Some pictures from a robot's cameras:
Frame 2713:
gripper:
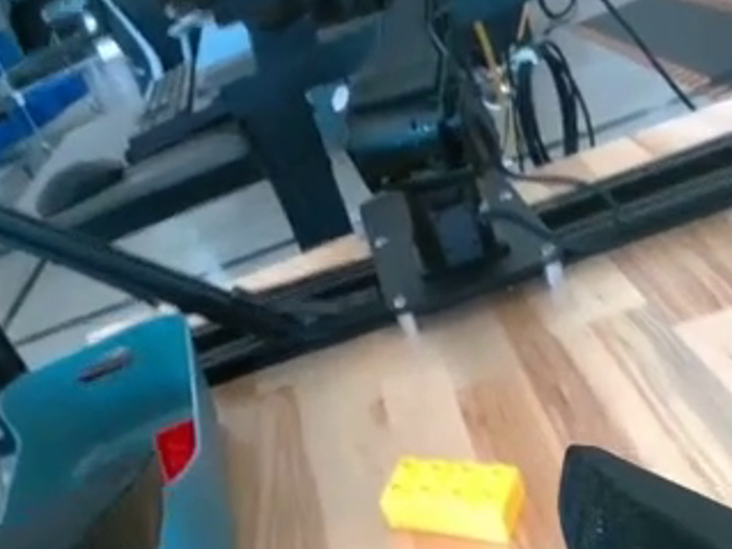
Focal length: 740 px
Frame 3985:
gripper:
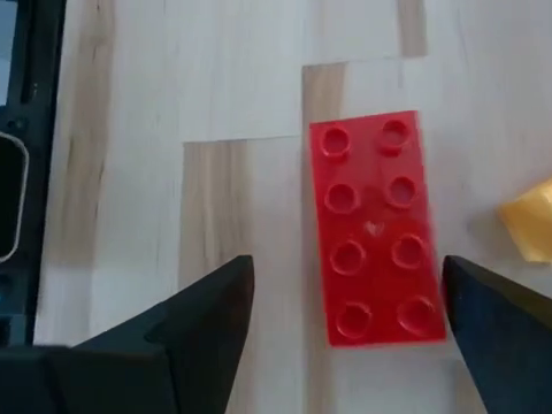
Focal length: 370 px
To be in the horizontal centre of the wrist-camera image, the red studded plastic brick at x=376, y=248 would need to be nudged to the left.
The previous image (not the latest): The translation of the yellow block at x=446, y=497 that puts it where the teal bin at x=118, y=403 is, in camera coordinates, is 20 cm to the left, 3 cm up and 18 cm forward.
